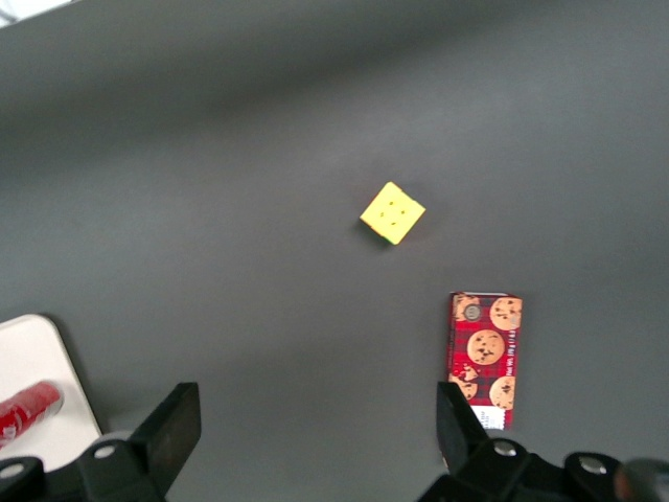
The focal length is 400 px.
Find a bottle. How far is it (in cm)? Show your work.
Position in the image: (27, 411)
Edge pixels: (14, 395), (33, 424)
Apparent size = √((33 − 14)² + (424 − 395)²) = 35 px
Real size ≈ 4.7 cm
Depth = focal length × real size / apparent size = 400 × 4.7 / 35 = 53.7 cm
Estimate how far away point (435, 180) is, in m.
0.542
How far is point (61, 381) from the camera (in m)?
0.569
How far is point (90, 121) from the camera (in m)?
0.534
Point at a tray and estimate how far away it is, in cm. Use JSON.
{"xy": [37, 357], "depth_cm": 56.6}
